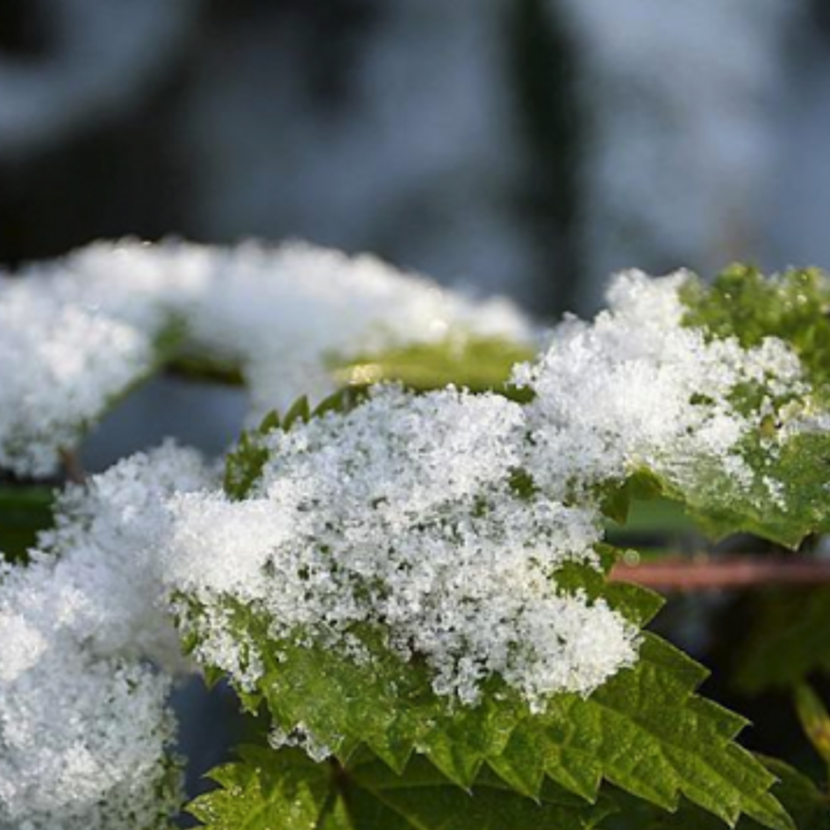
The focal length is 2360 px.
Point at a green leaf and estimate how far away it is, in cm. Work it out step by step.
Pixel: (514, 728)
Opposite edges: (259, 677), (770, 775)
Apparent size = √((770 − 259)² + (775 − 677)²) = 520 px
True size ≈ 4.6 cm
Distance from the camera = focal length × true size / apparent size = 2360 × 4.6 / 520 = 20.9 cm
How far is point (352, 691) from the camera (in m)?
0.21
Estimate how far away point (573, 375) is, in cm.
22.5
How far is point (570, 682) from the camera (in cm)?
21.1
